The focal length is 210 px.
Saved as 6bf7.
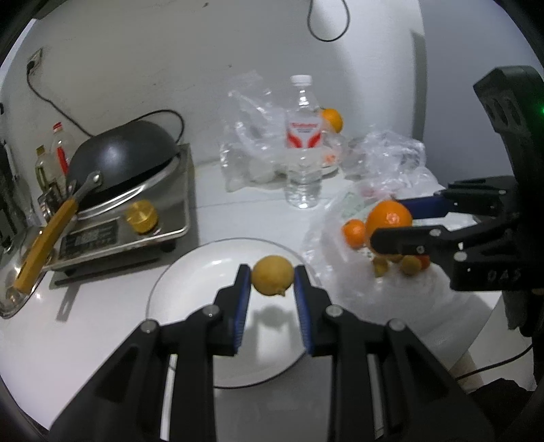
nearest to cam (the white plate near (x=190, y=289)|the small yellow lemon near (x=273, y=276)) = The small yellow lemon
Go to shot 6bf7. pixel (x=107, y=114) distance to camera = 42.8 centimeters
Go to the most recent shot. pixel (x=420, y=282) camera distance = 20.7 centimeters
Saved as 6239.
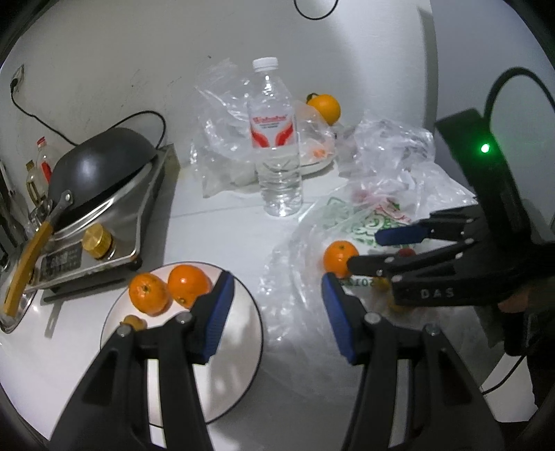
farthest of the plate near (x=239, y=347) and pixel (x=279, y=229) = Pixel (x=279, y=229)
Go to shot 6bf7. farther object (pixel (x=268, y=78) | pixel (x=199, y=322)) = Pixel (x=268, y=78)
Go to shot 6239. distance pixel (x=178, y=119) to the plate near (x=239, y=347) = 57.2 centimeters
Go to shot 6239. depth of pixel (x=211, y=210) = 36.0 centimeters
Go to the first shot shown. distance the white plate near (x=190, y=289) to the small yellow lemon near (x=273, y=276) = 15.2 centimeters
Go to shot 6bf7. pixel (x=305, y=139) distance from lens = 30.0 centimeters
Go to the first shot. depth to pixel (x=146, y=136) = 34.5 centimeters
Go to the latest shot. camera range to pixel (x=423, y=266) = 11.4 centimeters
